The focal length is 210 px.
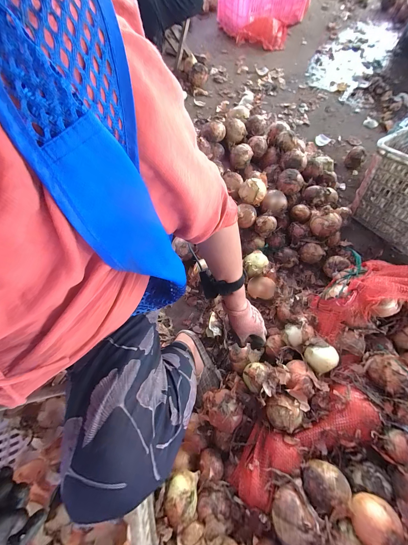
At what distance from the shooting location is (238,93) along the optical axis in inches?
41.04

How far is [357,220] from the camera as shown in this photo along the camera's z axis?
784 mm

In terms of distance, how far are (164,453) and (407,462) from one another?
46.8 centimetres

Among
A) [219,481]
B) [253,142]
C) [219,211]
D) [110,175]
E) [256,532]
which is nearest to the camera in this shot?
[110,175]

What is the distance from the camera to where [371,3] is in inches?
44.02

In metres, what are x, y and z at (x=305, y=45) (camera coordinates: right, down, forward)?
(0.586, -1.311, 1.123)

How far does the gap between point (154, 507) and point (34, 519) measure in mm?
224

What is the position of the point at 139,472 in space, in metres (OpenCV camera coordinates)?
(-0.064, 0.197, 0.213)

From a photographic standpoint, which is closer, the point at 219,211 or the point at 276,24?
the point at 219,211

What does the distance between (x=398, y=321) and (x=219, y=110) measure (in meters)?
1.15

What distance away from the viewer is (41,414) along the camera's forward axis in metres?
0.48

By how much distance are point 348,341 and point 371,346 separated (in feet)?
0.26

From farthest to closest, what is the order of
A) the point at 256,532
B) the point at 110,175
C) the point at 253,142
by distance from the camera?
the point at 253,142
the point at 256,532
the point at 110,175

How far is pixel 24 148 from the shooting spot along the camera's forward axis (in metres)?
0.10

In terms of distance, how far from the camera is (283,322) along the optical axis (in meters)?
0.63

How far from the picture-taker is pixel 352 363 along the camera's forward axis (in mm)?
514

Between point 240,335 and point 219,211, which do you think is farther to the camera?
point 240,335

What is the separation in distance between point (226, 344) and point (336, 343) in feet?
0.96

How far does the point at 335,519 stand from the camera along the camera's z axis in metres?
0.38

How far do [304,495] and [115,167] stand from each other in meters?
0.61

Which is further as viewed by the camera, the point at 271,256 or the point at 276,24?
the point at 276,24

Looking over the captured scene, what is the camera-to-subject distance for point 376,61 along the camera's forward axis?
1063 mm

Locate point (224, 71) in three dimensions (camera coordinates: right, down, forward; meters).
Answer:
(0.114, -1.109, 1.078)
